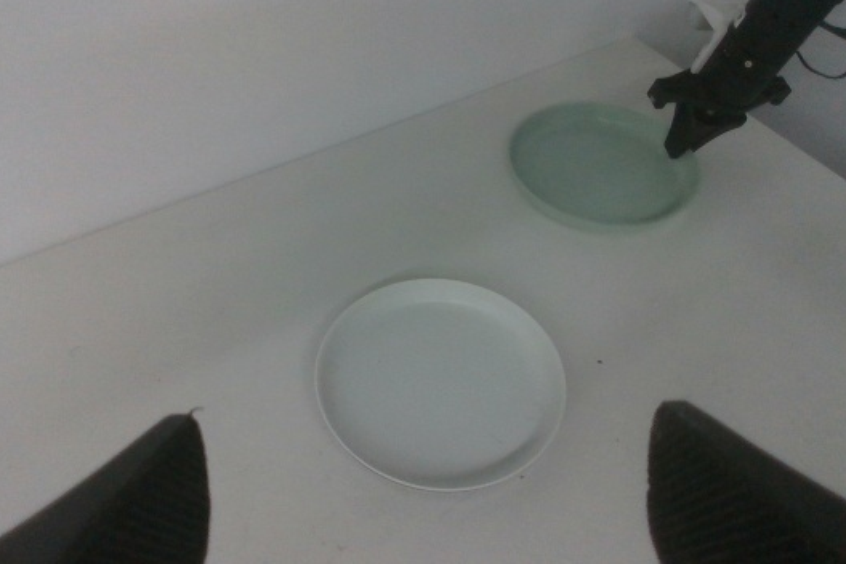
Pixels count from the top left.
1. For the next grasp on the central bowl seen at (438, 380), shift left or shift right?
Pretty sure it's right.
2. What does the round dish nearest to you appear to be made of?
It looks like smooth plastic or glazed ceramic, though the dim image makes it hard to be certain.
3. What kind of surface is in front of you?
It is a plain, pale, flat surface with a few small dark specks on it, set against a light wall.
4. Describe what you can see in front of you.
Two shallow round dishes, one whitish and one green, sit on a pale surface beside a light wall. A black mechanical arm or gripper reaches in from the top right and overlaps the edge of the green dish. Your own dark gripper fingers show at the bottom left and bottom right.
